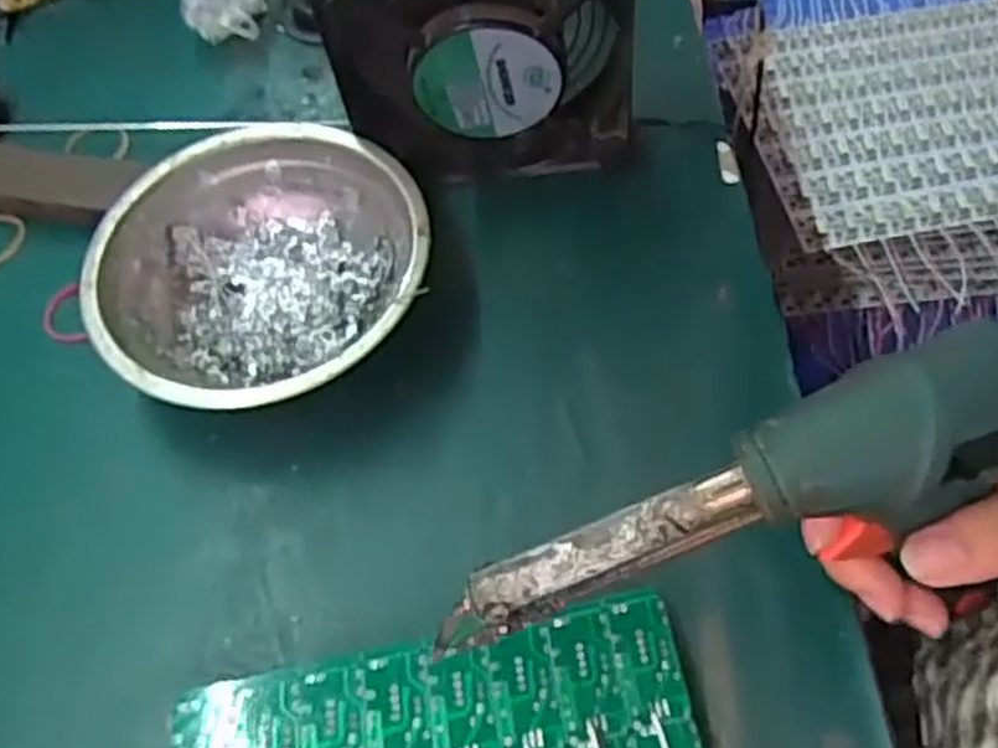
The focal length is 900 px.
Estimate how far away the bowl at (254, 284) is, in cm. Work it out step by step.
Edges: (81, 265), (427, 265)
Physical size ~ 13.9 cm
Size in the image = 427 - 81 = 346 px
Depth = focal length * physical size / size in the image = 900 * 13.9 / 346 = 36.2 cm
